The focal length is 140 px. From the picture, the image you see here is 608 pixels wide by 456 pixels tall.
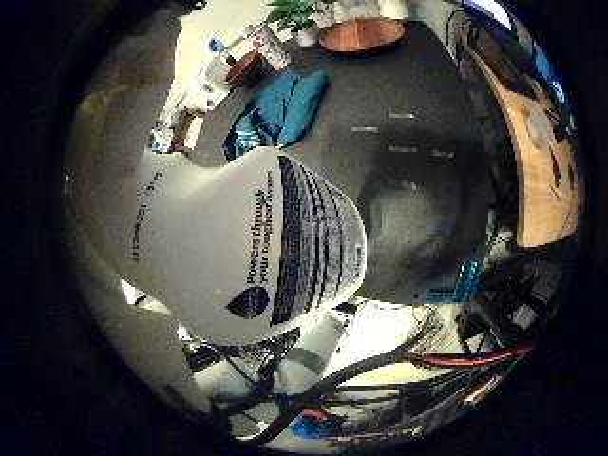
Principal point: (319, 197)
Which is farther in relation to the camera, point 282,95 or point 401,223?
point 282,95

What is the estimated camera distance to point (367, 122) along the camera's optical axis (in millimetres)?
267

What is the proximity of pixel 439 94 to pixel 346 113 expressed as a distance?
0.718 ft

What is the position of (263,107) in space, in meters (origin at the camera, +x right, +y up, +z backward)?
(-0.182, 0.253, -0.373)

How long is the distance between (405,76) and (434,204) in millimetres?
293

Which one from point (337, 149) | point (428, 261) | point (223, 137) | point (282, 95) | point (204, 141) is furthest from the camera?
point (204, 141)

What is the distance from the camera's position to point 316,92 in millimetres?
295

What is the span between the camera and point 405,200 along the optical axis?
0.731 feet

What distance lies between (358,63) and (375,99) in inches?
5.99

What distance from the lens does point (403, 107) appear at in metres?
0.24

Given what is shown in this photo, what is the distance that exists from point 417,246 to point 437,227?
4.8 cm

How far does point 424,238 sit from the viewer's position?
0.20 metres

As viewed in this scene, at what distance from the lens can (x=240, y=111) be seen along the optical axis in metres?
0.46

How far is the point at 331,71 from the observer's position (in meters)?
0.33

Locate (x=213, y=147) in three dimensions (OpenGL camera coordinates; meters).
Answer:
(-0.465, 0.187, -0.496)

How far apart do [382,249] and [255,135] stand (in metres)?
0.38

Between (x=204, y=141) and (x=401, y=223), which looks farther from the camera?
(x=204, y=141)

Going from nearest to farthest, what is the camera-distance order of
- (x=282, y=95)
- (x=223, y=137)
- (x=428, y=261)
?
(x=428, y=261), (x=282, y=95), (x=223, y=137)

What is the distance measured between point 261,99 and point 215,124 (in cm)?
33.5

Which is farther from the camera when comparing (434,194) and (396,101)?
(396,101)

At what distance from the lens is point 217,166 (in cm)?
45.6

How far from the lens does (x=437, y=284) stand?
0.18m

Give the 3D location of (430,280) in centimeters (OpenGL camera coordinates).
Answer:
(18.4, -15.3, -18.4)
